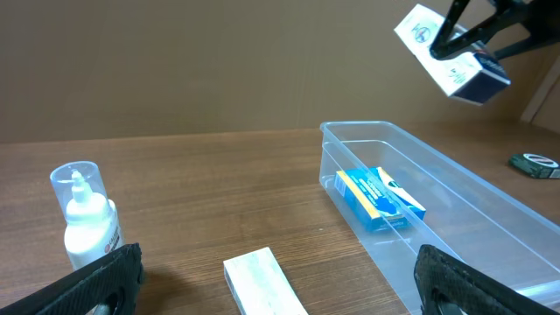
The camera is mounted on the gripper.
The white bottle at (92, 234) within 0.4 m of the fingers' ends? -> yes
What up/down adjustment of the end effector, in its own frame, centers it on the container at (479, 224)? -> For the arm to point straight at the container at (479, 224), its up/down shift in the gripper frame is 139 mm down.
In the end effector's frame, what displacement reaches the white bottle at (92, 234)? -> Move the gripper 138 mm left, 70 mm down and 90 mm forward.
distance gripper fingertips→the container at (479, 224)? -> Distance is 327 mm.
